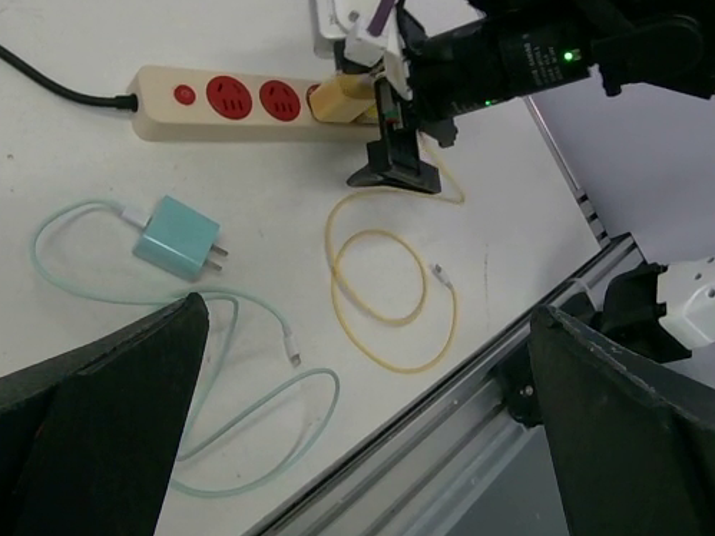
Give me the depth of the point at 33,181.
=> 0.362 m.
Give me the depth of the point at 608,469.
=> 0.094 m.
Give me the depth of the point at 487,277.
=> 0.585 m.
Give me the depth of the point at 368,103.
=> 0.469 m.
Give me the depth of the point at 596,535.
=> 0.099 m.
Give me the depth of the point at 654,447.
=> 0.077 m.
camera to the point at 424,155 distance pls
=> 0.586 m.
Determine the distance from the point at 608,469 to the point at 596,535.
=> 0.015 m.
